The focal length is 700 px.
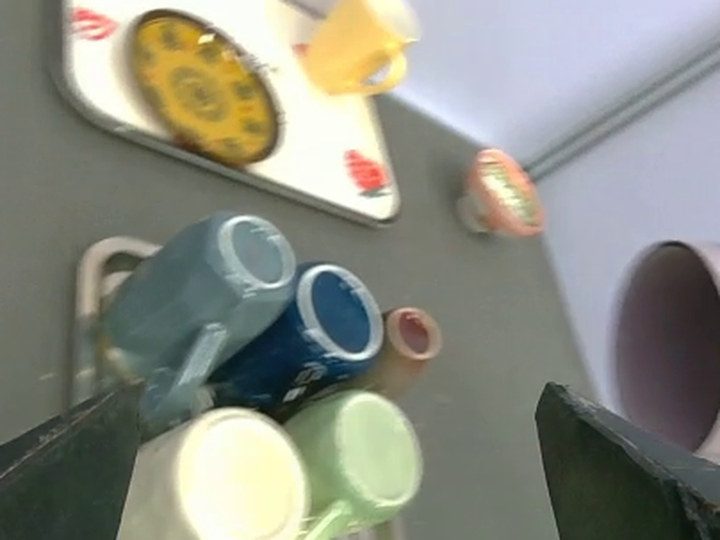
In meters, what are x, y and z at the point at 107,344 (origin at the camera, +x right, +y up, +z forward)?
(-0.156, -0.046, 0.422)

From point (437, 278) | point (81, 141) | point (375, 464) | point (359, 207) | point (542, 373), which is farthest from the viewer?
point (542, 373)

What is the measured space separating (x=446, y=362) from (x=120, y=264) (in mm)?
345

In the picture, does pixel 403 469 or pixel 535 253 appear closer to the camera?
pixel 403 469

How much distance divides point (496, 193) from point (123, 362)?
1.733 feet

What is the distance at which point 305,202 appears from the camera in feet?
2.081

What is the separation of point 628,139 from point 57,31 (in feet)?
2.552

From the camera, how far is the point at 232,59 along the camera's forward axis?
63.8 cm

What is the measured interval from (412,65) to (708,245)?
0.659 m

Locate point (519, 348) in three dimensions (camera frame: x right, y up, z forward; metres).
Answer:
(0.182, -0.090, 0.801)

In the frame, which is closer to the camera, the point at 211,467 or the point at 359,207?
the point at 211,467

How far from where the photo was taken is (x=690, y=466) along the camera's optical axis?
9.8 cm

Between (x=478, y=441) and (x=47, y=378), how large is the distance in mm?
412

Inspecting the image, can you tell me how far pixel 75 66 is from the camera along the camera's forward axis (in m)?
0.502

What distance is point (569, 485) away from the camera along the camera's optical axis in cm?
12.8

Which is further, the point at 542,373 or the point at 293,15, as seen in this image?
the point at 542,373

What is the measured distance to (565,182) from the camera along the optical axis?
3.494ft

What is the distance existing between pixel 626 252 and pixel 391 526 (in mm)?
609

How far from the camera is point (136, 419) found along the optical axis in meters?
0.150

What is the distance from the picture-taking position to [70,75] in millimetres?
495

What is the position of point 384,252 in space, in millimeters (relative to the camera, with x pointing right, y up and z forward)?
(23, 17, 692)

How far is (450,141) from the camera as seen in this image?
925mm

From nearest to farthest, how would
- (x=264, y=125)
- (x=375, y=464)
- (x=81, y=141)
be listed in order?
(x=375, y=464) < (x=81, y=141) < (x=264, y=125)
